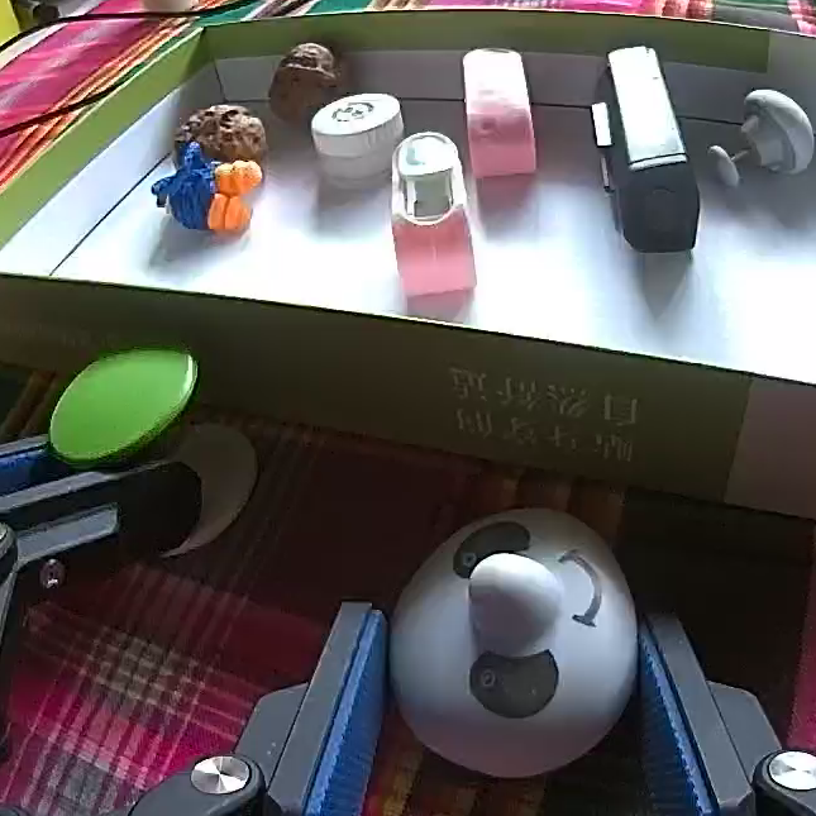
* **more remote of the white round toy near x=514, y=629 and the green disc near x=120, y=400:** the green disc
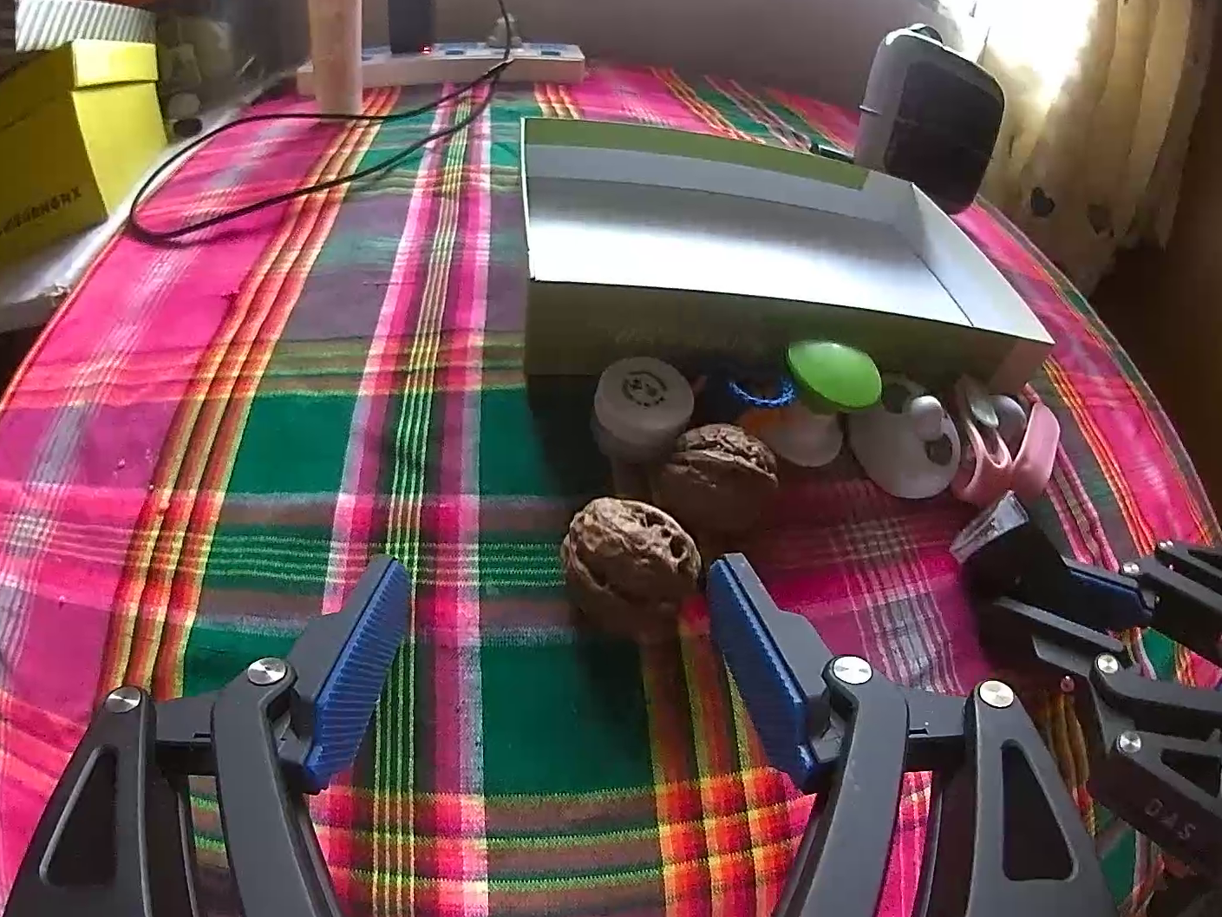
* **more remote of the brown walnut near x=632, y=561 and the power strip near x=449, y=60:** the power strip
